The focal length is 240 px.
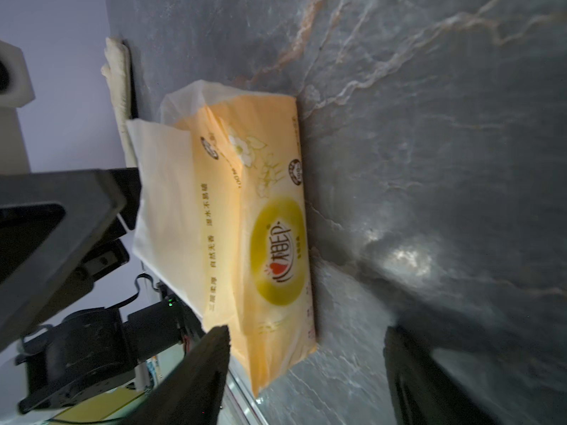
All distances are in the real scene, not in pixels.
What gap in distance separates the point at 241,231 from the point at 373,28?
8.5cm

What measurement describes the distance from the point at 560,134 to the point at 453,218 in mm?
30

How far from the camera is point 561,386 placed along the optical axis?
2.26 inches

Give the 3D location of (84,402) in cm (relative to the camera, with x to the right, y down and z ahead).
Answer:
(-21.3, 19.2, 28.5)

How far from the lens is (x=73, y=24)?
423 millimetres

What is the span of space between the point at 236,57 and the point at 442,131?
12.7cm

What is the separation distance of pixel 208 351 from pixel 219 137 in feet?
0.24

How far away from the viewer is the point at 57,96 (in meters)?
0.44

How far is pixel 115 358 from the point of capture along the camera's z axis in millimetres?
298

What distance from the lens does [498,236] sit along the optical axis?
2.44 inches

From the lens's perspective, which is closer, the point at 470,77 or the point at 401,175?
the point at 470,77

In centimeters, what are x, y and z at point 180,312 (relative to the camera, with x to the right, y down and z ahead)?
(-14.3, 13.1, 35.5)

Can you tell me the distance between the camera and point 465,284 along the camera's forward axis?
71 mm

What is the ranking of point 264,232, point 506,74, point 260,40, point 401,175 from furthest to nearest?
1. point 260,40
2. point 264,232
3. point 401,175
4. point 506,74

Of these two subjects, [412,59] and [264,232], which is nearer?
[412,59]

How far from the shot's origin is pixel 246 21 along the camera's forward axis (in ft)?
0.44

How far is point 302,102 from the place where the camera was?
0.11 metres
